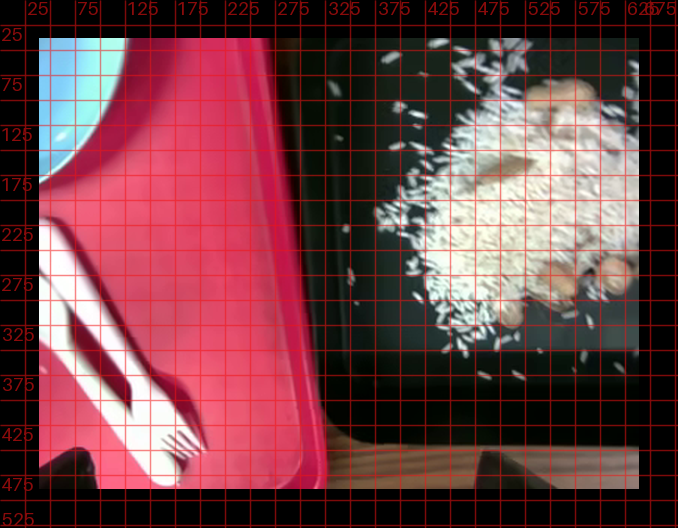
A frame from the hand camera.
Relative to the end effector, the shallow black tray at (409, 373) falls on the right.
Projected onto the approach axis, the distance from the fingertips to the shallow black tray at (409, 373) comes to 14 cm.
